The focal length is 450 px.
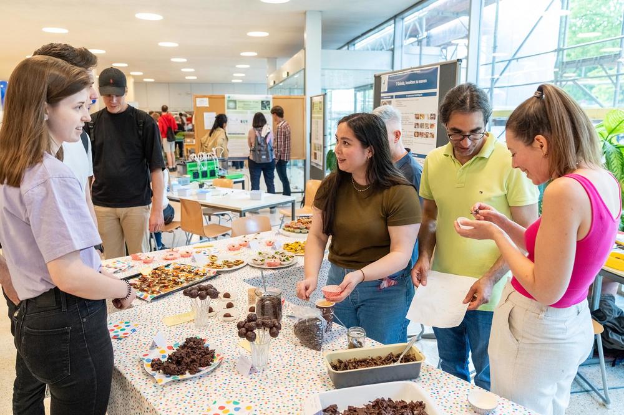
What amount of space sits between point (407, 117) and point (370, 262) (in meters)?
2.21

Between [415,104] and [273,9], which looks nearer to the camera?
[415,104]

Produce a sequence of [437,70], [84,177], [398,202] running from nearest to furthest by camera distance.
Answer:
[398,202] → [84,177] → [437,70]

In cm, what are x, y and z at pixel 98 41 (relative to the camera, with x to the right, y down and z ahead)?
(-380, -296, 801)

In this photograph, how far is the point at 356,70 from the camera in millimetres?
6773

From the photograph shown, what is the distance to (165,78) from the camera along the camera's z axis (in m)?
15.7

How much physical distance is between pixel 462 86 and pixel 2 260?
1731 millimetres

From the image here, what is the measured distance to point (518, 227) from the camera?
1481mm

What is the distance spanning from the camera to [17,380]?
5.25ft

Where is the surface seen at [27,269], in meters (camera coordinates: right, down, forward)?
(-0.74, 0.16, 1.16)

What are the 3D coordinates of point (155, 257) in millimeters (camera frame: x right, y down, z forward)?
(-861, 276, 2465)

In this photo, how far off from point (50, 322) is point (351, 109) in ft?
20.6

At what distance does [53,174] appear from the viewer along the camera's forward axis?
1.10 metres

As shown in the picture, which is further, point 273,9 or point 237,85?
point 237,85

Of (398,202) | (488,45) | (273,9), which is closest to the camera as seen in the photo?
(398,202)

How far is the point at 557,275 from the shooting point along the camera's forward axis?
3.63 ft

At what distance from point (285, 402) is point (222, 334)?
465 millimetres

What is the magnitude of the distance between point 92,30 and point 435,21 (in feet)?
17.1

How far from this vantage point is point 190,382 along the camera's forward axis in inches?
52.0

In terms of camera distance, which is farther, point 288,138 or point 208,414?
point 288,138

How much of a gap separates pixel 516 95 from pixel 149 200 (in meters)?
3.23

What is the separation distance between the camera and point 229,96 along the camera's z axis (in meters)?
7.52

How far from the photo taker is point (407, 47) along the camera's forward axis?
20.8ft
